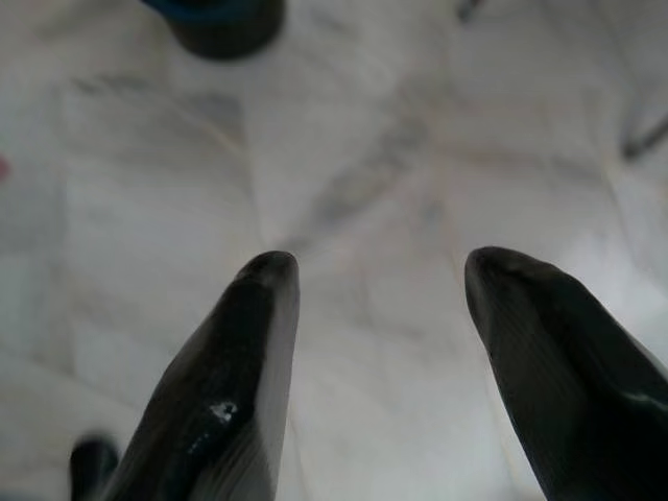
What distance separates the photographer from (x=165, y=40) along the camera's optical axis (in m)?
0.849

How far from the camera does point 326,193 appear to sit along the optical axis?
80.3 cm

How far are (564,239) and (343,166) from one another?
17.68 inches

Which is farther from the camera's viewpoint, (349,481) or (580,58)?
(580,58)

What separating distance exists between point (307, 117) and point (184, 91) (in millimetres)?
249

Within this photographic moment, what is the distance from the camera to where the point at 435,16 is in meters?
0.863

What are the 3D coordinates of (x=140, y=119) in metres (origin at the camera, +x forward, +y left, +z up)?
(0.823, 0.367, 0.247)

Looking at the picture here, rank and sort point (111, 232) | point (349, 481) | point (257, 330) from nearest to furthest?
1. point (257, 330)
2. point (349, 481)
3. point (111, 232)

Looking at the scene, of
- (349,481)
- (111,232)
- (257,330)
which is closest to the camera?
(257,330)

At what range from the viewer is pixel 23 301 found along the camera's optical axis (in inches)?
30.17

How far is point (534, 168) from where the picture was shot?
32.61 inches

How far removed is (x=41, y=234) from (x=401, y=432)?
0.730 meters

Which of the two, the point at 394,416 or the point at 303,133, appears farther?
the point at 303,133

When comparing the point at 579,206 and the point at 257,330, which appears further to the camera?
the point at 579,206

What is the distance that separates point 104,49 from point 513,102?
82.1cm

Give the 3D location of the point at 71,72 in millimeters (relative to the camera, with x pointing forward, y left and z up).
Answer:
(829, 504, 341)

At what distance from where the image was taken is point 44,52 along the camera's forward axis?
83.2cm

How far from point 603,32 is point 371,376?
850mm

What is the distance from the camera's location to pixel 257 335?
62 millimetres

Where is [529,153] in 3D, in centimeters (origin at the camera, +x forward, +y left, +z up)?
(83.2, -39.8, 18.3)

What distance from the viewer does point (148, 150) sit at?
0.815m

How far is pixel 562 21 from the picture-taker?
34.46 inches

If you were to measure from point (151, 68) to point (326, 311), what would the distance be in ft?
1.939
